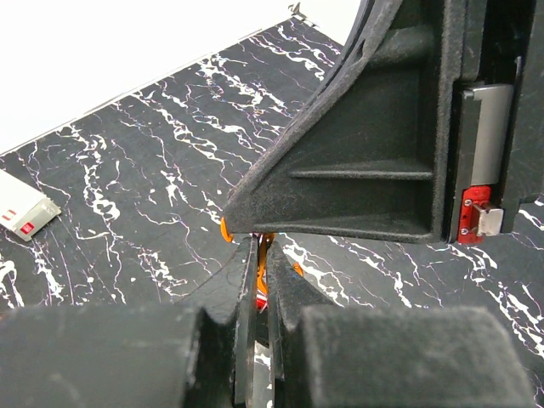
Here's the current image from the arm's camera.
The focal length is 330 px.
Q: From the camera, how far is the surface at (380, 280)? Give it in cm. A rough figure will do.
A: 40 centimeters
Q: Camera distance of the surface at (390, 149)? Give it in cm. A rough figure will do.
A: 11 centimeters
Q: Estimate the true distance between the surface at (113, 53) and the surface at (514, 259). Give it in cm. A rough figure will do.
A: 65 centimeters
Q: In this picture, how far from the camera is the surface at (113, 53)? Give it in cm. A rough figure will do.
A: 53 centimeters
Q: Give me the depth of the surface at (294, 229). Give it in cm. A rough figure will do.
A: 13 centimeters
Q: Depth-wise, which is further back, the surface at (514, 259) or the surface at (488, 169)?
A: The surface at (514, 259)
